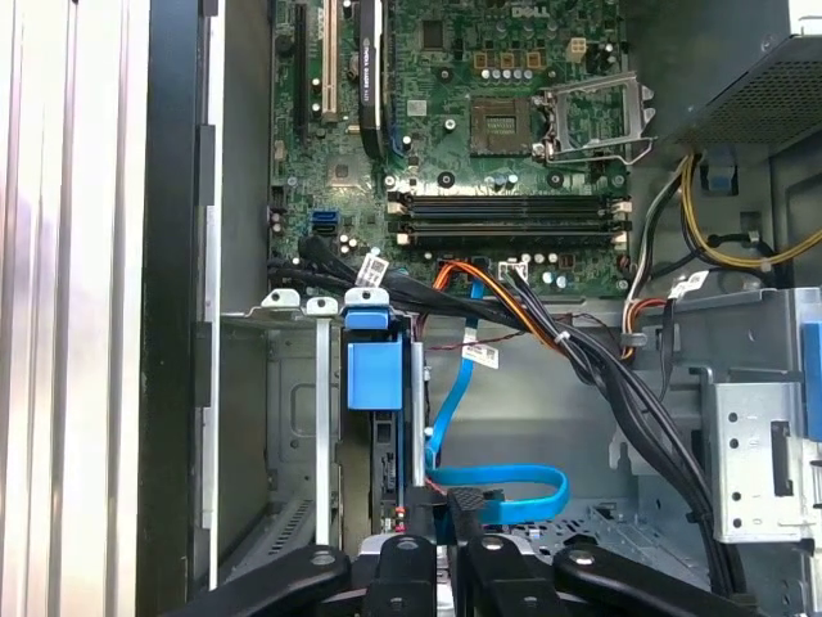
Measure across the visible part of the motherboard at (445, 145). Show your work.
Real size ≈ 24.0 cm
Endpoints: (273, 142), (627, 150)
Apparent size = √((627 - 273)² + (150 - 142)²) = 354 px
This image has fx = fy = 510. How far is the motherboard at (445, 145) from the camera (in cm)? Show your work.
Depth = focal length · real size / apparent size = 510 · 24.0 / 354 = 34.6 cm
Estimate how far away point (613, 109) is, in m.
0.354
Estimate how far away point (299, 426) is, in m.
0.356
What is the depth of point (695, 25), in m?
0.281
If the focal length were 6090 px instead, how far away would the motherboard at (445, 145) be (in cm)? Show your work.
Depth = focal length · real size / apparent size = 6090 · 24.0 / 354 = 412.9 cm
